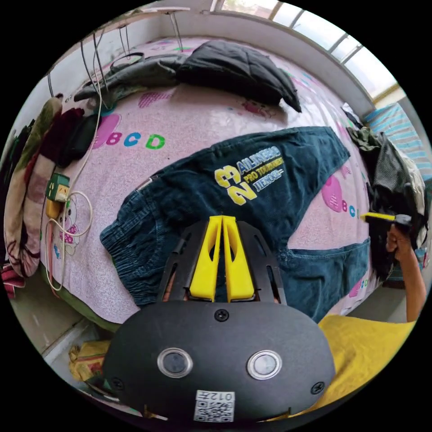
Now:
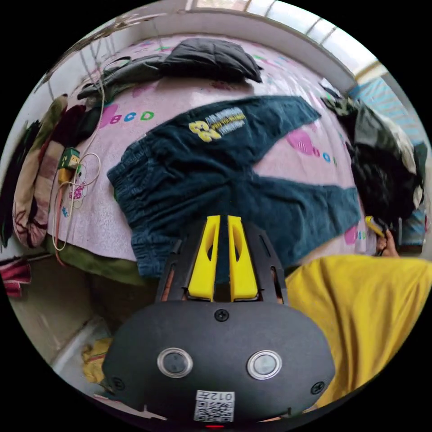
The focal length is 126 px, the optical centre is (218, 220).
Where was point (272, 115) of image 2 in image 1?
[312, 160]
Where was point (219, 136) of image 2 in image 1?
[254, 195]
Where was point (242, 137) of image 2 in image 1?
[281, 199]
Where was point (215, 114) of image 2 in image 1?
[250, 158]
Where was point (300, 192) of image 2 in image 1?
[325, 264]
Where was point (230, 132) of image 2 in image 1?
[267, 189]
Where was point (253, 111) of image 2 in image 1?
[292, 153]
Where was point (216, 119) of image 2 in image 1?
[251, 166]
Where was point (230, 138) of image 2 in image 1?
[267, 200]
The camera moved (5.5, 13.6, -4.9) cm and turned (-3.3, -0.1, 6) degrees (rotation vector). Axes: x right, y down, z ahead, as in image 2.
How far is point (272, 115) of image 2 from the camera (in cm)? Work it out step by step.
In image 1: (312, 160)
Lens distortion: too large to triangulate
Depth by eye ≈ 28.9 cm
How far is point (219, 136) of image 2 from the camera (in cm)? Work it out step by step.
In image 1: (254, 195)
Lens distortion: too large to triangulate
Depth by eye ≈ 25.7 cm
